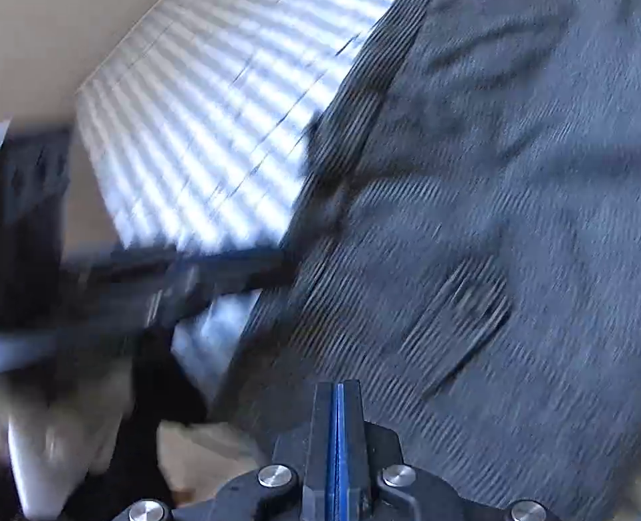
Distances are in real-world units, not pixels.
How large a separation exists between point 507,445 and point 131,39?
725 millimetres

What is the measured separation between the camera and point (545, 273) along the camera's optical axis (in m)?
0.180

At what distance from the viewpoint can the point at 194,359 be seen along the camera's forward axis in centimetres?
28.2

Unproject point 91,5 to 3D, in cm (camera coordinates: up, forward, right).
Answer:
(39.5, 47.5, -35.2)

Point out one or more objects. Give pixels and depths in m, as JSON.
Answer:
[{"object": "pants", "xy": [569, 158], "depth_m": 0.184}]

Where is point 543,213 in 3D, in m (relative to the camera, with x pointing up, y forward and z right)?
(0.025, 0.187, 0.112)

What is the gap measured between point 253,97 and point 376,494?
1.134ft

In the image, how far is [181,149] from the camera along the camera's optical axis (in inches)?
15.12

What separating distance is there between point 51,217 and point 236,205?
173mm

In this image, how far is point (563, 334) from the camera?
16.7 cm

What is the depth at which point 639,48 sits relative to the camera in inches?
6.50

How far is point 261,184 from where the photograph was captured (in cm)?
31.6

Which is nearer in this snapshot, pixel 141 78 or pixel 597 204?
pixel 597 204

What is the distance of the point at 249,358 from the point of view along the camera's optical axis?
0.254 meters

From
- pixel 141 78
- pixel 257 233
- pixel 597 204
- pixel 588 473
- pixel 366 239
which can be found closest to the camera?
pixel 588 473

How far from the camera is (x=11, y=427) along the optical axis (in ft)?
0.510

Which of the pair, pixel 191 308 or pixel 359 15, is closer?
pixel 191 308

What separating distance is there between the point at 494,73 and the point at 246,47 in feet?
0.890
